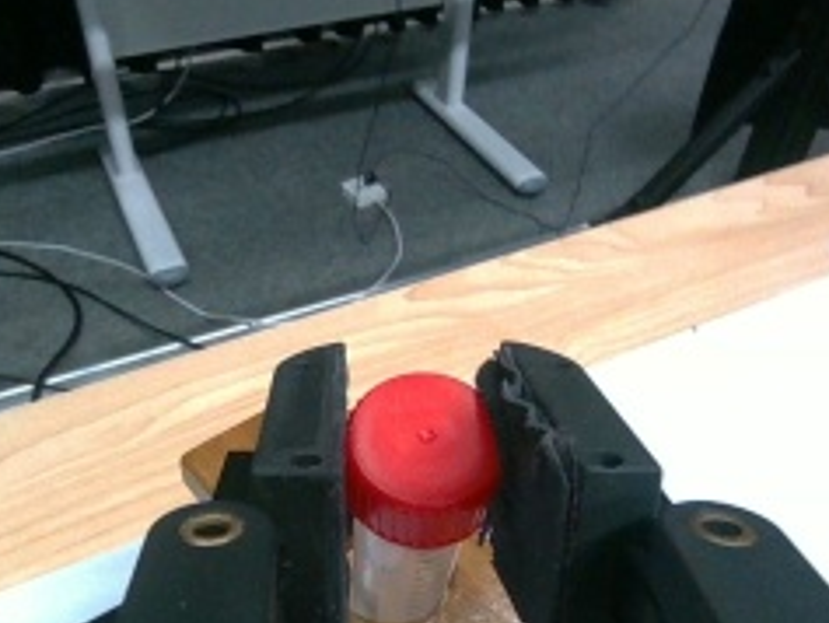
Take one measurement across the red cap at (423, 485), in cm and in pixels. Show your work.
Physical size ≈ 1.9 cm
Endpoints: (423, 376), (423, 547)
Size in the image = 547 - 376 = 171 px
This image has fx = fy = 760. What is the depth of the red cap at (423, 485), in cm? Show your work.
Distance = focal length × physical size / size in the image = 760 × 1.9 / 171 = 8.4 cm
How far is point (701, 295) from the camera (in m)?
0.359
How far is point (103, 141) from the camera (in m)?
1.683
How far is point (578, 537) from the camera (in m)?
0.074
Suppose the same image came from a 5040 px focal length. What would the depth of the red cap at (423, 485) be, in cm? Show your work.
Distance = focal length × physical size / size in the image = 5040 × 1.9 / 171 = 56.0 cm
